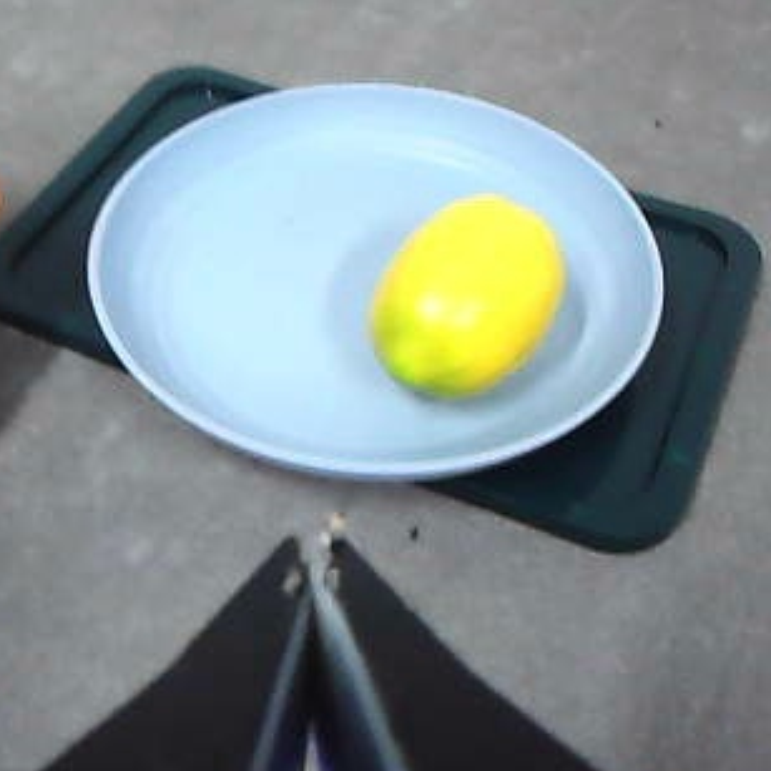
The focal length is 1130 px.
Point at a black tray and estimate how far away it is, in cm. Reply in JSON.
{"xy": [609, 488], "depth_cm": 36.2}
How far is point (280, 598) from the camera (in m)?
0.110
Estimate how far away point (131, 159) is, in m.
0.476
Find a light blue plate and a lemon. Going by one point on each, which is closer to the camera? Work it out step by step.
Light blue plate: at (247, 239), depth ≈ 43.2 cm
Lemon: at (470, 290), depth ≈ 34.9 cm
Compare the depths: 34.9 < 43.2
Closer to the camera: lemon
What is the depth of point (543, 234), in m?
0.370
